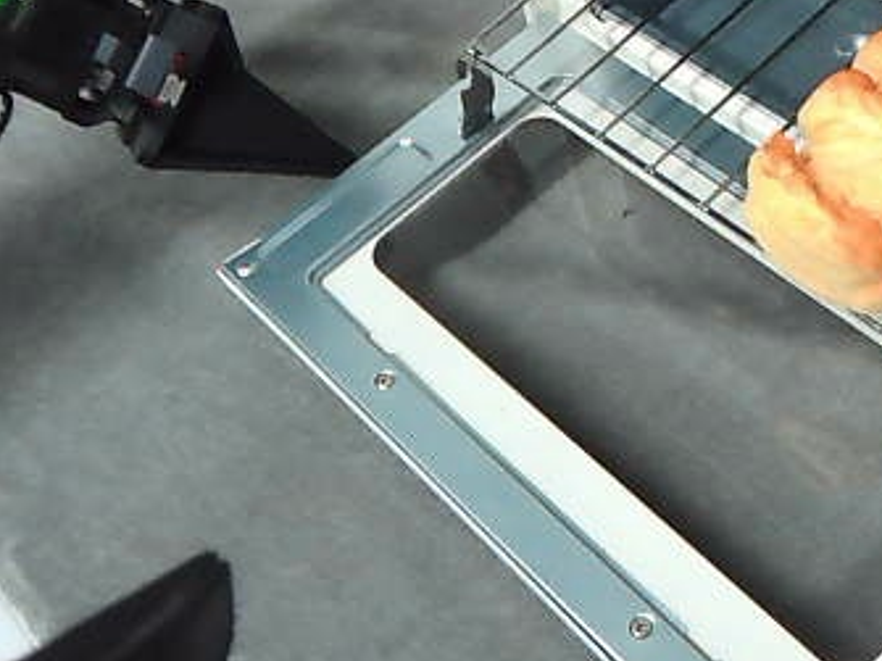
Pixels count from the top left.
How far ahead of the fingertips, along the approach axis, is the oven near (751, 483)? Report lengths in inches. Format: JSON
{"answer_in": 9.6}
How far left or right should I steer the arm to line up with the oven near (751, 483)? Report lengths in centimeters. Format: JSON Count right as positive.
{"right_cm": 4.9}
